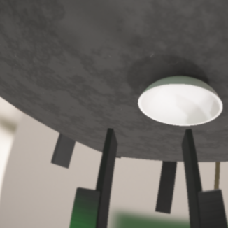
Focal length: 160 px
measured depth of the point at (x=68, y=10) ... 11.3 centimetres
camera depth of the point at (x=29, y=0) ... 10.8 centimetres
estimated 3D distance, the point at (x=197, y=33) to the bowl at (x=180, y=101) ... 10.3 centimetres
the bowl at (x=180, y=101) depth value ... 18.6 centimetres
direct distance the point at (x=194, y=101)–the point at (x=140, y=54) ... 9.4 centimetres
